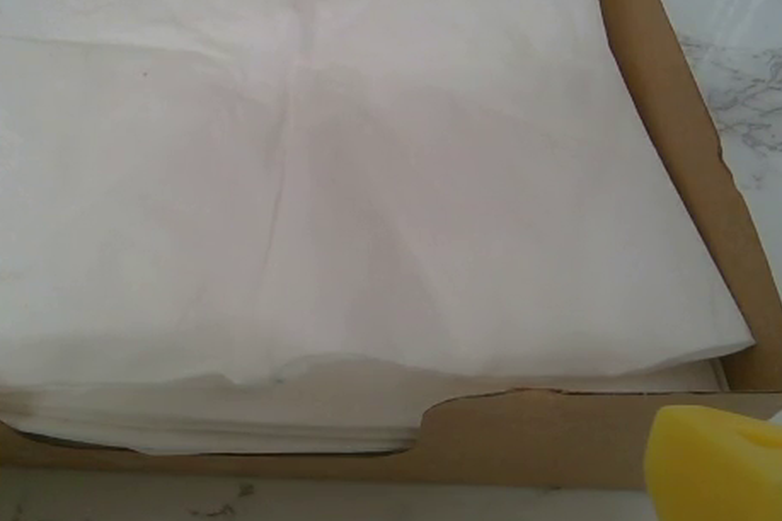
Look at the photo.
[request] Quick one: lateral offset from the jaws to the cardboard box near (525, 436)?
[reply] Right: 39 millimetres.
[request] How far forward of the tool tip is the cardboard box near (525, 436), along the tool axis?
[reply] 25 millimetres.
